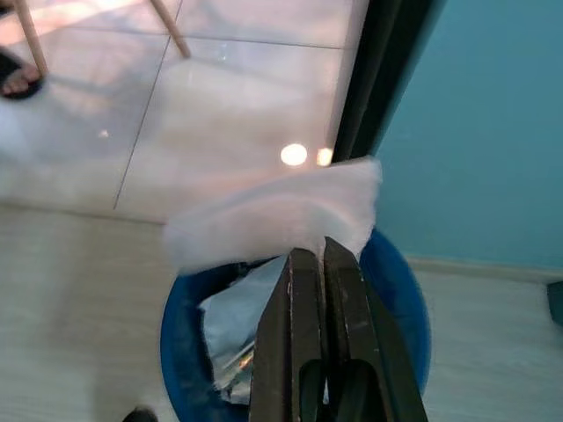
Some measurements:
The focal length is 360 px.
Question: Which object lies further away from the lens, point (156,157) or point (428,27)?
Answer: Point (156,157).

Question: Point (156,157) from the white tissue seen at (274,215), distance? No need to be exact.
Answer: 30 inches.

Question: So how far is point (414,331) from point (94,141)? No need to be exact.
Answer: 32 inches.

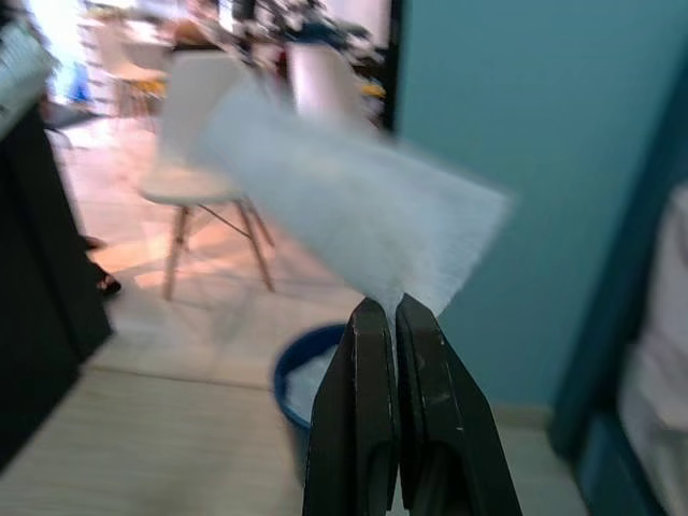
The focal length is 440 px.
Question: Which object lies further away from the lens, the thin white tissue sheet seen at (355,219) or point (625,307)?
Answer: Point (625,307).

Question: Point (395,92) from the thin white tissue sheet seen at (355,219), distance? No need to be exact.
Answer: 26 inches.

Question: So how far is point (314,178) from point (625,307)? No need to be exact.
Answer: 33 inches.

